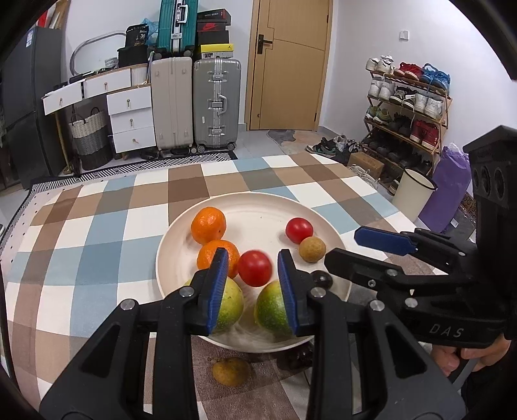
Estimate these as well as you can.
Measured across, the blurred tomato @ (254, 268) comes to 3 cm.
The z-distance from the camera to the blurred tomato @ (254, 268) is 14 cm.
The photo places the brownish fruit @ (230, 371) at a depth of 10 cm.
